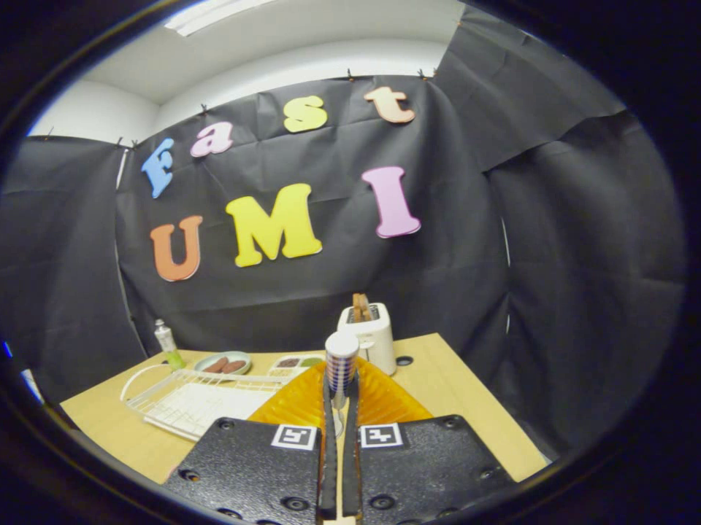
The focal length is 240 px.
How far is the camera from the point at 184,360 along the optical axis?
0.65 meters

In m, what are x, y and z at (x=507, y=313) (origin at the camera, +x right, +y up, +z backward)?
(0.662, -0.236, -0.801)

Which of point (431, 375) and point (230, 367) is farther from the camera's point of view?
point (230, 367)

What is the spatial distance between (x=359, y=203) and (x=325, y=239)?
7.62 inches

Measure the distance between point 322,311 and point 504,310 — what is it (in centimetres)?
73.9

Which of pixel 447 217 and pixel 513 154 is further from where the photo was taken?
pixel 447 217

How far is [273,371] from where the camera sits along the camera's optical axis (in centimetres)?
57.6

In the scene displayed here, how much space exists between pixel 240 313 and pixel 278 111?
3.360 ft

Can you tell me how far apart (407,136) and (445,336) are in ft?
3.06

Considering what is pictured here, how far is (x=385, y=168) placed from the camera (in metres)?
0.82

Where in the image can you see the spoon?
(342,364)

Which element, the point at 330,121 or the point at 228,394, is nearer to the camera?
the point at 228,394

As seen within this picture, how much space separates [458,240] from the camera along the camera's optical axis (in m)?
0.82

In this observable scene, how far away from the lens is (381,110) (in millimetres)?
820

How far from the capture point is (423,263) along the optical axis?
2.722ft

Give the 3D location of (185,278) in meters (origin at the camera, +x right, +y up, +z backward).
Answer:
(-0.689, -0.071, -0.805)

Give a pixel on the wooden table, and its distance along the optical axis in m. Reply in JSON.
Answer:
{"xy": [452, 408], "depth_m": 0.319}

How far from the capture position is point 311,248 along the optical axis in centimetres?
82.7

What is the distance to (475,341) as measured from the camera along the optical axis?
82.5 centimetres
